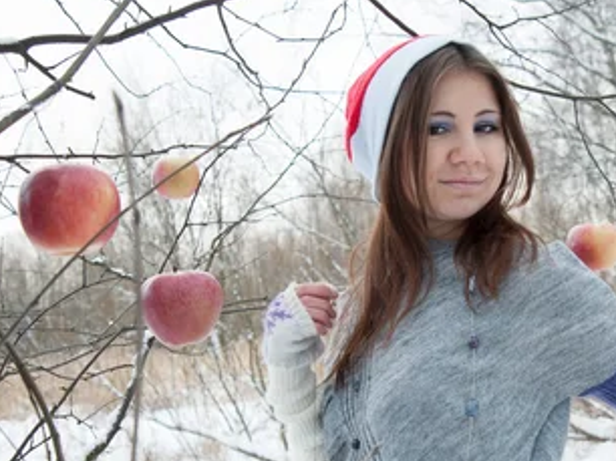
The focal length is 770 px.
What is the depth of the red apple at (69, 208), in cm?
94.5
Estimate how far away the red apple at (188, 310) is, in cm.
114.0
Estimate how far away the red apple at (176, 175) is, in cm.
138.9
